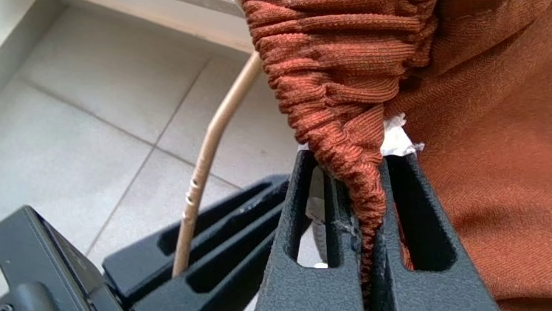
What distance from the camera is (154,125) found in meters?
1.106

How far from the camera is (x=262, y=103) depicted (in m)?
1.015

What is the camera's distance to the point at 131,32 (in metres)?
1.239

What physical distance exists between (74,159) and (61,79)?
0.246 metres

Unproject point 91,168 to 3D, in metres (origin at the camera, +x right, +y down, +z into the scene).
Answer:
(-0.415, 0.030, 1.131)

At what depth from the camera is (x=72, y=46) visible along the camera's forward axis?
1.302m

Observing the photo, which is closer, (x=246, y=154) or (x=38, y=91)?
(x=246, y=154)

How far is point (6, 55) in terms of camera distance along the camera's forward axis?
1306mm

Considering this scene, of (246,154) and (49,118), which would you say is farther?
(49,118)

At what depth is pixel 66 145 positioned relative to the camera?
1187 millimetres

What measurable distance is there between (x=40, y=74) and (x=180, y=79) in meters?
0.445

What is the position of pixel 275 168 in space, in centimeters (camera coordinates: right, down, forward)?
(0.2, 2.6, 94.5)

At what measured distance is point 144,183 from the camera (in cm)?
105.8

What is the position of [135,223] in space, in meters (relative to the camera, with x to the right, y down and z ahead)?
(-0.287, 0.140, 1.026)

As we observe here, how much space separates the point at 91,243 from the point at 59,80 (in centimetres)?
47.1

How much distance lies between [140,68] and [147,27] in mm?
105

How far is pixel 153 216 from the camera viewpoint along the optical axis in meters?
1.015

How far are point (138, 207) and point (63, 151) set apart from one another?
11.31 inches

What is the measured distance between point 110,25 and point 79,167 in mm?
387

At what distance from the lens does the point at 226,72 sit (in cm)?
107.8
